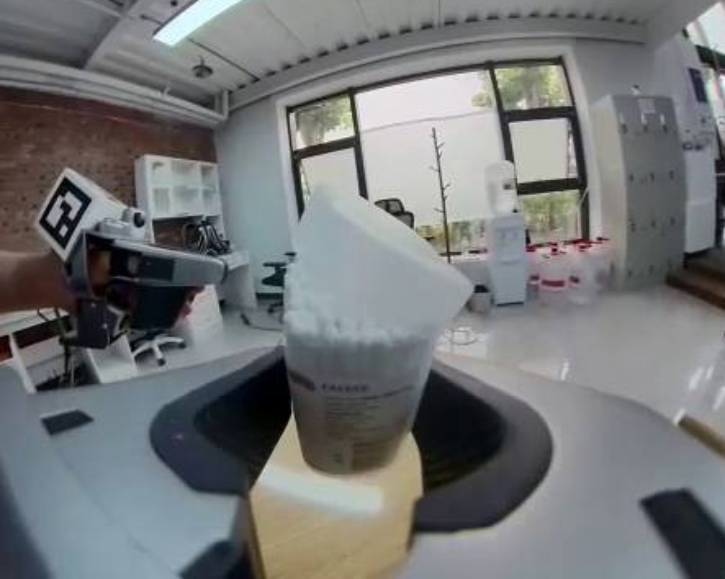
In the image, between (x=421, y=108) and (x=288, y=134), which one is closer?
(x=421, y=108)

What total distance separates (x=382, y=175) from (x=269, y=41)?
1.972m

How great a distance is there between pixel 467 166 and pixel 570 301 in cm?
177.2

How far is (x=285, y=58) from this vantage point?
1879 millimetres

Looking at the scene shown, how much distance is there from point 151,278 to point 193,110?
128.86 inches

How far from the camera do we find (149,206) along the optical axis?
1.824 metres

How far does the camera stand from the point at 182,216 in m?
2.199

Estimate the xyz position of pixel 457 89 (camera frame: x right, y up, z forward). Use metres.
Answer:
(1.160, 2.244, 2.143)

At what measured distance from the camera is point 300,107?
102.33 inches

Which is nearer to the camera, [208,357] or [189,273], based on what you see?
[189,273]

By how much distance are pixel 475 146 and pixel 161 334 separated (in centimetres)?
393.4

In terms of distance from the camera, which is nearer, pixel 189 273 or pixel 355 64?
pixel 189 273

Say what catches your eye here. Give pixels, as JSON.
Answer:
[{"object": "cotton swab container", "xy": [349, 398]}]

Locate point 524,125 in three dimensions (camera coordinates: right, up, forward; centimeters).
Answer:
(189.9, 174.7, 210.3)

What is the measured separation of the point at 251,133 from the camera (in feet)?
8.527

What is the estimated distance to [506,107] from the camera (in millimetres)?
2073

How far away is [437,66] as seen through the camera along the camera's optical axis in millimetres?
1990

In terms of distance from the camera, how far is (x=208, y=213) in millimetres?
2629
